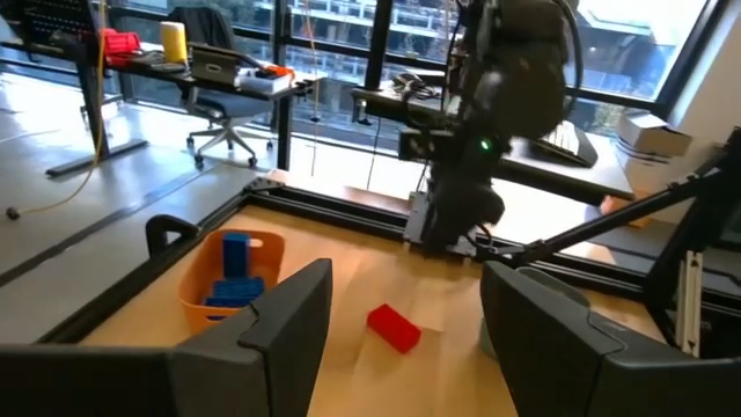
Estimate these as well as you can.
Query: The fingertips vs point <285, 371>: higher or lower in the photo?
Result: The fingertips are higher in the photo.
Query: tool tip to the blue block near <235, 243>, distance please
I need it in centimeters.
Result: 43.3 cm in a straight line.
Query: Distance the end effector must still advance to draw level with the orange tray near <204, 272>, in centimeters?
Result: 33.1 cm more.
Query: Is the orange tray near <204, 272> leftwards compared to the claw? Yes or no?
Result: yes
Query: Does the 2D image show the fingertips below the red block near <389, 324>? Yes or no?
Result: No.
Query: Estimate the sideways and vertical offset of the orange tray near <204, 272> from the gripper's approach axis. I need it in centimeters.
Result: It's 23.2 cm left and 18.4 cm down in the gripper's frame.
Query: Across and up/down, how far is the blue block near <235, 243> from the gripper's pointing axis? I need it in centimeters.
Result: To line the gripper up with the blue block near <235, 243> in its own frame, it should move 19.5 cm left and 15.3 cm down.
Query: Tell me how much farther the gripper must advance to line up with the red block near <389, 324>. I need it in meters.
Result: 0.298 m in the pointing direction.
